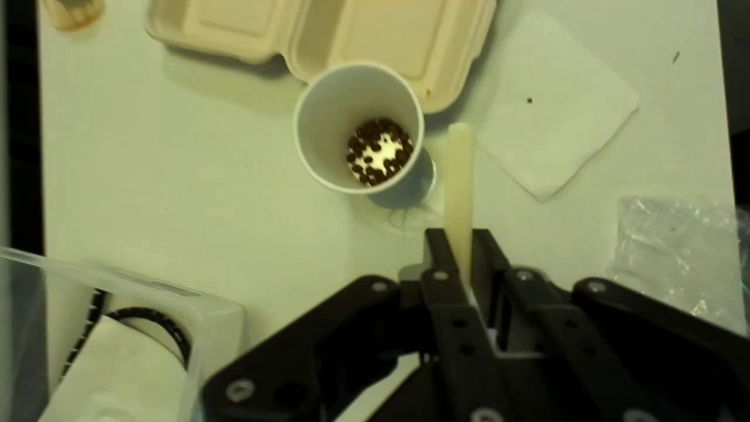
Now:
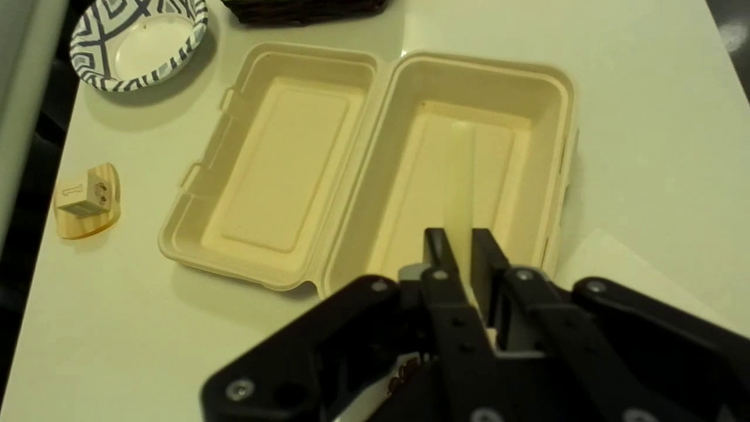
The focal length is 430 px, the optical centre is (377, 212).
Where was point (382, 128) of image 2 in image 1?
out of view
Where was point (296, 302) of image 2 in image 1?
[268, 80]
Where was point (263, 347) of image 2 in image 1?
on the gripper
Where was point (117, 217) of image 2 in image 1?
[103, 8]
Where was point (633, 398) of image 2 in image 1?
on the gripper
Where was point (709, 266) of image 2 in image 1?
[626, 39]
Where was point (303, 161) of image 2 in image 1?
out of view
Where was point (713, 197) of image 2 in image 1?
out of view
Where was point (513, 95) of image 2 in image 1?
out of view
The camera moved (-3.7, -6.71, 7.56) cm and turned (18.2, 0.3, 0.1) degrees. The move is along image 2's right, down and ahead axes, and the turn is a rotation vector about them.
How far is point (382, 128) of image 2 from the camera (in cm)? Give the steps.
In image 1: out of view, so can't triangulate
Depth by eye ≈ 36.6 cm
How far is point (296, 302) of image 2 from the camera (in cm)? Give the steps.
In image 1: (268, 80)
Lens distortion: small
Corrected for the turn = (268, 80) rotated by (-18.2, -0.3, -0.1) degrees = (270, 221)
Disparity in y = 221 - 302 = -81 px
Pixels from centre = 221 - 212 = 9 px
Depth = (focal length · move down - pixels from centre · move ahead) / disparity = (430 · (-6.71) - 9 · 7.56) / (-81) = (-2885.3 - 68.04) / (-81) = -2953.34 / (-81) = 36.5 cm
